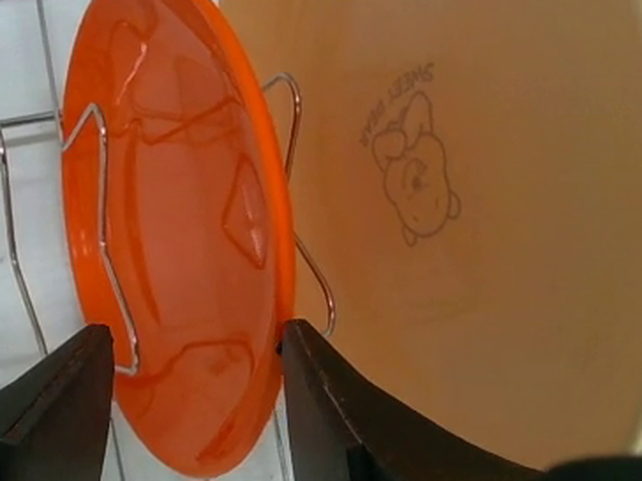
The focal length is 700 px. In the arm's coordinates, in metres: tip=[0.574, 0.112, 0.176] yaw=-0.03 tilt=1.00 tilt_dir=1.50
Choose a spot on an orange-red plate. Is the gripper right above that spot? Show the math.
Orange-red plate: pixel (175, 224)
Going straight down, the gripper lands at: (191, 335)
Offset right in the picture ≈ -0.005 m
Offset up in the picture ≈ 0.035 m
Picture right, in the arm's axes = (cos(yaw), sin(yaw)) = (cos(-0.03), sin(-0.03)) = (1.000, -0.030)
Picture up, in the arm's axes = (-sin(yaw), cos(yaw)) = (0.030, 1.000)
Move = offset right · picture right + offset up · picture up = -0.005 · (1.000, -0.030) + 0.035 · (0.030, 1.000) = (-0.004, 0.035) m
New position = tip + move = (0.574, 0.112) + (-0.004, 0.035) = (0.570, 0.147) m
Length of the move = √((-0.004)² + 0.035²) = 0.035 m
Lined up (within 0.02 m)? 0.035 ≥ 0.02, so no
